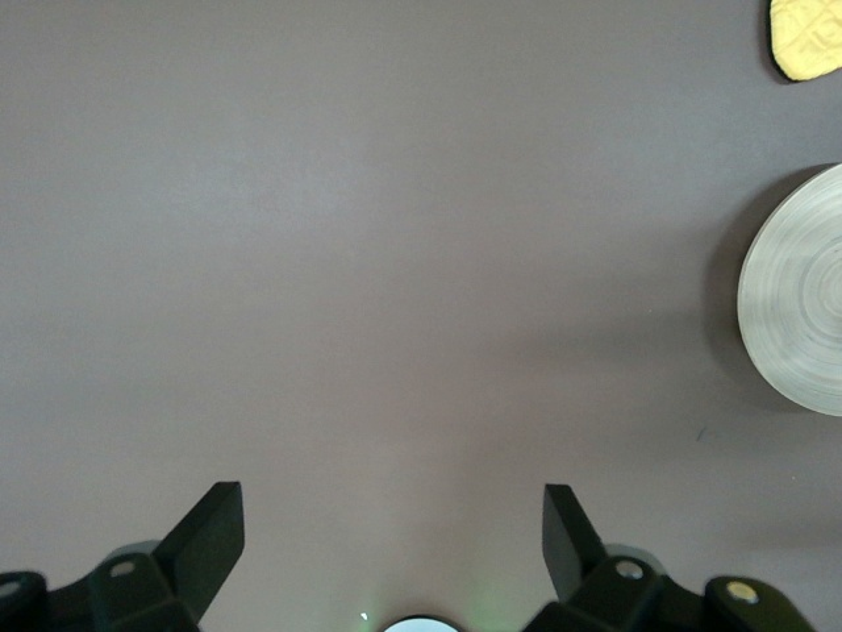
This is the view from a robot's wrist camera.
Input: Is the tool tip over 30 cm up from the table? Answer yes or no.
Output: Yes
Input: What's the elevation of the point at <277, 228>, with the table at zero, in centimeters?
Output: ~0.0 cm
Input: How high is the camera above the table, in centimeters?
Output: ~61.4 cm
